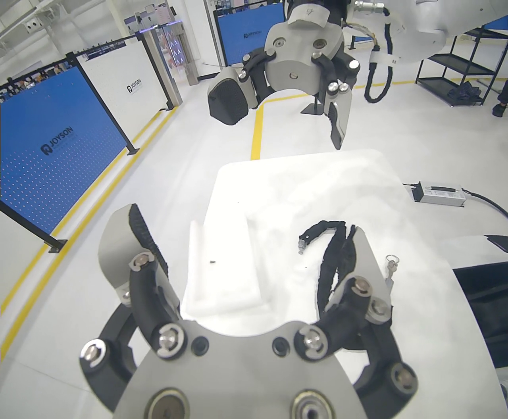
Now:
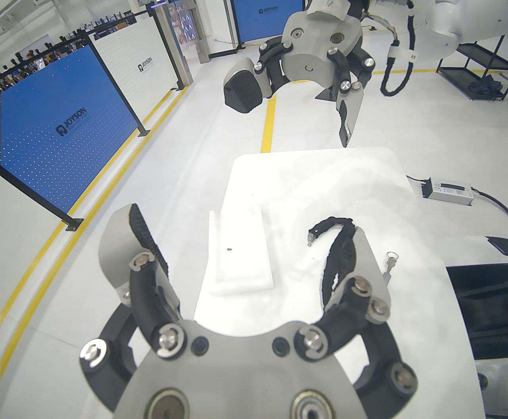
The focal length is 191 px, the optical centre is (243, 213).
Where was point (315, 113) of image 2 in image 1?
[301, 127]
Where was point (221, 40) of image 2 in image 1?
[209, 63]
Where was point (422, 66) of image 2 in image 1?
[401, 78]
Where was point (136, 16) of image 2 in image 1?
[125, 40]
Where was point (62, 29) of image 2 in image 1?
[55, 55]
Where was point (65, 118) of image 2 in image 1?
[51, 137]
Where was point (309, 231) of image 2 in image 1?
[300, 237]
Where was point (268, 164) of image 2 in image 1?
[254, 172]
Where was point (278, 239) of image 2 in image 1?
[266, 248]
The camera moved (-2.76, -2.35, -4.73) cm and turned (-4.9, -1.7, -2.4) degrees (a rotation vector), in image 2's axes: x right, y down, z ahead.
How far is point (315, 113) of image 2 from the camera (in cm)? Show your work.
Match in image 1: (301, 127)
Lens distortion: small
Without the rotation = (301, 127) rotated by (4.9, 1.7, 2.4) degrees = (314, 108)
Parallax in y = 108 - 113 = -5 px, too small to triangulate
Depth ≈ 203.6 cm
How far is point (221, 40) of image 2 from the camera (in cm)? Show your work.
Match in image 1: (209, 63)
Lens distortion: too large to triangulate
Depth ≈ 399.0 cm
